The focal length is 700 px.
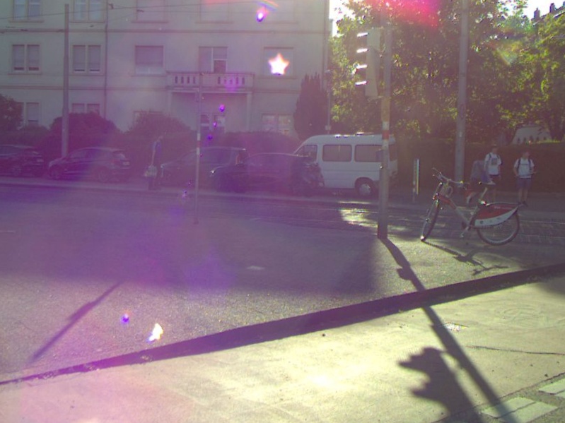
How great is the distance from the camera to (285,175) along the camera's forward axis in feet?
76.0

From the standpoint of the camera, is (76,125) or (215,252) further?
(76,125)

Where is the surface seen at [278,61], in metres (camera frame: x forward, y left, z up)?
(46.78, 0.31, 9.69)

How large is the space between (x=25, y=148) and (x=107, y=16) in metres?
18.5

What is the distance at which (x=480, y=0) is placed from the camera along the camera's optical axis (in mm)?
31294

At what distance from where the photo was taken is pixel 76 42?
152ft

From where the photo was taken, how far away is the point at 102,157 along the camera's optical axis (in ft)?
94.8

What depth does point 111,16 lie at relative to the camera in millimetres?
46181

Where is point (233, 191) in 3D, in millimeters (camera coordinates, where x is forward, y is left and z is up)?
(21326, 1530, 605)

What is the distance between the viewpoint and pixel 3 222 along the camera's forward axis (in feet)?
36.0

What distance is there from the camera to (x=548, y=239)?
12.9m

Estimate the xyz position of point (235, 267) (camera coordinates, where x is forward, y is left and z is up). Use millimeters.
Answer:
(8203, 563, -626)

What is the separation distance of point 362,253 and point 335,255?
45 centimetres

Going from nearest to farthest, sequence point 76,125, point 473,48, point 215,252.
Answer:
1. point 215,252
2. point 473,48
3. point 76,125

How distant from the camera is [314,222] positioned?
46.0 ft

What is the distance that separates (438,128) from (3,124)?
74.8ft

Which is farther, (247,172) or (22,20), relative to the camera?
(22,20)

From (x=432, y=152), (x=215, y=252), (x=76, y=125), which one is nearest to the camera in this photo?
(x=215, y=252)

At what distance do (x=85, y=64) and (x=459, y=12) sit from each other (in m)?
25.5

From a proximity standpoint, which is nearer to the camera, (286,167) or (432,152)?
(286,167)

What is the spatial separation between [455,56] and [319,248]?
2237 cm

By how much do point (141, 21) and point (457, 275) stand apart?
41732 millimetres

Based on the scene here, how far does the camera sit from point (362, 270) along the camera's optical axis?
8415 millimetres
